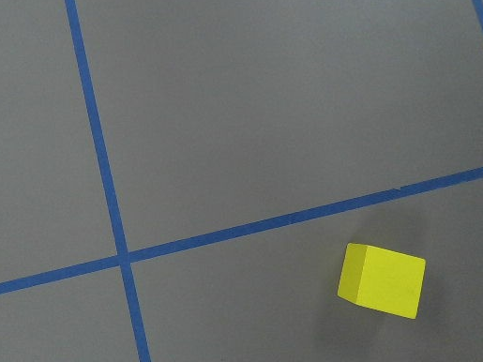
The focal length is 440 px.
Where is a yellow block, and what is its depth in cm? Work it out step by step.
Location: (381, 279)
Edges: (374, 309), (389, 251)
Apparent size = √((389 - 374)² + (309 - 251)²) = 60 px
Actual size ≈ 4.9 cm
Distance from the camera = focal length × actual size / apparent size = 440 × 4.9 / 60 = 35.9 cm
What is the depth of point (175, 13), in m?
0.440
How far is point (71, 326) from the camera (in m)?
0.404
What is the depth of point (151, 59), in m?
0.435
